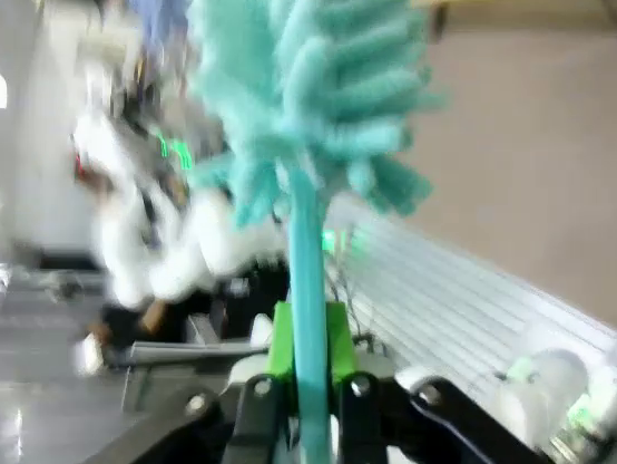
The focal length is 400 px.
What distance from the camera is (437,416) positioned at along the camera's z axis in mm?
88

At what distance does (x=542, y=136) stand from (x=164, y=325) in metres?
2.87

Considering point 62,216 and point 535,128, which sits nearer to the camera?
point 535,128

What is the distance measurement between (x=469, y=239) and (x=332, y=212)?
22.90 inches

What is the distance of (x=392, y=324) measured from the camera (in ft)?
3.23

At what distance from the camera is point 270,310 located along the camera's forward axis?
2.66 metres

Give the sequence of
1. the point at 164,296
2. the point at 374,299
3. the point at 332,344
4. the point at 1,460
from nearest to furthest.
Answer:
the point at 332,344
the point at 374,299
the point at 164,296
the point at 1,460

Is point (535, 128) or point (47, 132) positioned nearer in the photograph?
point (535, 128)

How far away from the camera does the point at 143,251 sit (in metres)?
1.14

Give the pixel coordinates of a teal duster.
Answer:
[310,67]

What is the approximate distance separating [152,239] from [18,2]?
4.83m

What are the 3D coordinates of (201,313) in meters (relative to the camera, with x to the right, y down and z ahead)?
(-0.830, 0.635, 3.010)

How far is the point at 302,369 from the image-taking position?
112 millimetres

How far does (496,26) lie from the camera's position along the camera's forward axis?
58.5 centimetres

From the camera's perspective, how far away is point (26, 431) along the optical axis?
263.8cm

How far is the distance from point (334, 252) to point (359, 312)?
0.642ft

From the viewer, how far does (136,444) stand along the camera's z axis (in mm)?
82

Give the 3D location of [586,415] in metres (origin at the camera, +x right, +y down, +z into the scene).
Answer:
(0.476, 0.311, 0.522)
